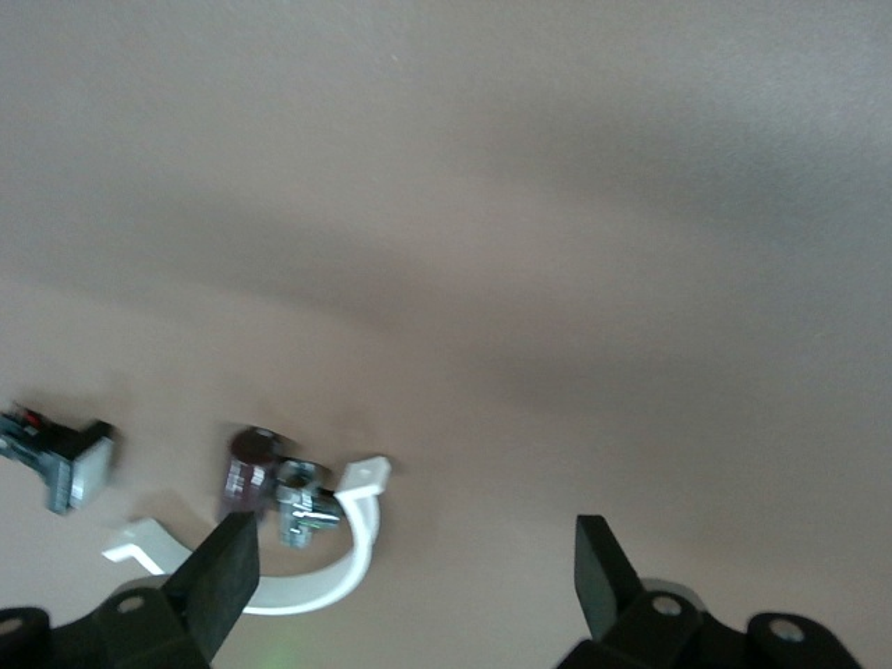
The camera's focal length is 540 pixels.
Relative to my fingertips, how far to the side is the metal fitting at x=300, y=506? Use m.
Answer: left 0.078
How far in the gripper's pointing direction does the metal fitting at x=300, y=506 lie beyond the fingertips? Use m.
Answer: 0.148
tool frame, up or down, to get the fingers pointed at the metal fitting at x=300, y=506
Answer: down
